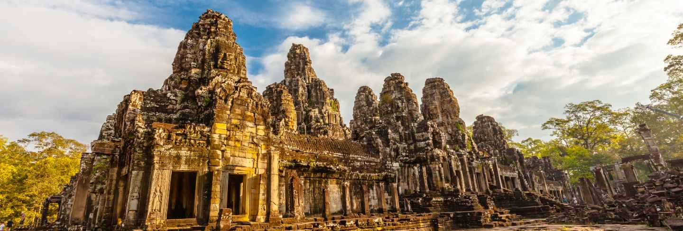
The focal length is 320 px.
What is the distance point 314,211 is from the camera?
14438 mm

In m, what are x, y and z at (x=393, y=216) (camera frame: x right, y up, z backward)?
(2.41, -4.68, -14.95)

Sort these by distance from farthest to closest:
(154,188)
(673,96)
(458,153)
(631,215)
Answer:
1. (673,96)
2. (458,153)
3. (631,215)
4. (154,188)

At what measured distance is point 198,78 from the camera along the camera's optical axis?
1409 centimetres

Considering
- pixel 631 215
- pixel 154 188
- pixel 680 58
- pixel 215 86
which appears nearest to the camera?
pixel 154 188

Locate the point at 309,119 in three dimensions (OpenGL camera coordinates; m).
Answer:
(-3.60, -0.49, -36.75)

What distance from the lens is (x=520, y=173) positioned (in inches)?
1251

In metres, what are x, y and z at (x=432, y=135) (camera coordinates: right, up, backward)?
(6.27, -1.37, -22.25)

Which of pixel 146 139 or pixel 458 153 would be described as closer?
pixel 146 139

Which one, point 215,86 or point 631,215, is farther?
point 631,215

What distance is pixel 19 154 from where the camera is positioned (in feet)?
94.0

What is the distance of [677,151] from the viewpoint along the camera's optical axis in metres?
41.0

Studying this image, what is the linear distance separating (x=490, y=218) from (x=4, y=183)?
111 feet

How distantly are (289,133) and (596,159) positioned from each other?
36.7 metres

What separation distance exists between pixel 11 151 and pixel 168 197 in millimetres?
30180

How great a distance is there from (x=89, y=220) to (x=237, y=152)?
16.0 feet

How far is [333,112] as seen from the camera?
40562 mm

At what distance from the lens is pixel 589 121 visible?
4234 cm

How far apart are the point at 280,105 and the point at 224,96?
1709cm

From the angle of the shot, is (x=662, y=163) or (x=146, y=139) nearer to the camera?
(x=146, y=139)

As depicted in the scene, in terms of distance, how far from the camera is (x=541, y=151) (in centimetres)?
4566

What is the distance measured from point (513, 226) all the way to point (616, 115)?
38.0 meters

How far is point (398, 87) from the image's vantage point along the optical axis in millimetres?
26438
